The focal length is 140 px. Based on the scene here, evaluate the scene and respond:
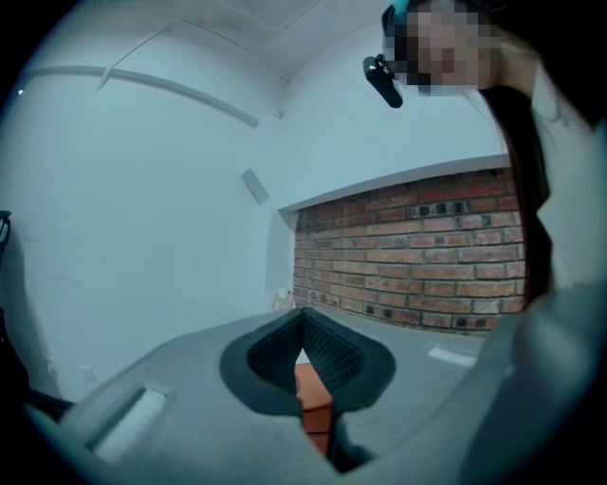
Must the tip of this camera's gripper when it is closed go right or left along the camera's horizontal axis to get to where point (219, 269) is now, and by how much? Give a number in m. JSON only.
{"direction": "left", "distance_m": 0.472}

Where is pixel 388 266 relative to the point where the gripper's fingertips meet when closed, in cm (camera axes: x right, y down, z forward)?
(34.5, 5.5, 42.6)

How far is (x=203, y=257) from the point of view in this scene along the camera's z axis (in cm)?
67.4

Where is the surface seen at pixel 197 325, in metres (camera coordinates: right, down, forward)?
(-0.561, 0.455, 0.598)

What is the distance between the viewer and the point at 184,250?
609 millimetres

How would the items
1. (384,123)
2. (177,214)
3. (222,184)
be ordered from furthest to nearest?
(222,184), (177,214), (384,123)

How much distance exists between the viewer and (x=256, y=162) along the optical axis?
2.657 ft

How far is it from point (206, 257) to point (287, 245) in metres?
0.490

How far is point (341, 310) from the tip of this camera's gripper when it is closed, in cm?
64.2

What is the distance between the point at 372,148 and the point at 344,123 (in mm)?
251

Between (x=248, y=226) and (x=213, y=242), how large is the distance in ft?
0.756

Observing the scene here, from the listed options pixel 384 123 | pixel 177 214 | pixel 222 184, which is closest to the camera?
pixel 384 123

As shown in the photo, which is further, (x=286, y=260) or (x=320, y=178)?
(x=286, y=260)

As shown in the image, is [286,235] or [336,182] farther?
[286,235]

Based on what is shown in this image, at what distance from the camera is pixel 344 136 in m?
0.583

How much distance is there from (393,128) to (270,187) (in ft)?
2.379

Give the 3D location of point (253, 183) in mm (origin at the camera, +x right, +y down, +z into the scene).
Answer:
(-312, -365, 848)

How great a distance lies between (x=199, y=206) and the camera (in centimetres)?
67.4

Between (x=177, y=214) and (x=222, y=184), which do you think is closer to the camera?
(x=177, y=214)

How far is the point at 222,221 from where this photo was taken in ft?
2.495

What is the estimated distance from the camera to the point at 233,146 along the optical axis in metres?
0.817

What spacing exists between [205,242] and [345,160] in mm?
811

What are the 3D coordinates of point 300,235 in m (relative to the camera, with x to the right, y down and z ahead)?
(-0.018, -0.034, 0.935)

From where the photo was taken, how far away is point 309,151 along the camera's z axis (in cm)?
74.0

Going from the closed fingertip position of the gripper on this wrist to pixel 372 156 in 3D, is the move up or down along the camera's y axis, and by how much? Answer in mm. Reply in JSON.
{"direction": "up", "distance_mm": 384}

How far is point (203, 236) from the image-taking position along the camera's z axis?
2.235ft

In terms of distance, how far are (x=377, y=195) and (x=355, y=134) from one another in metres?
0.300
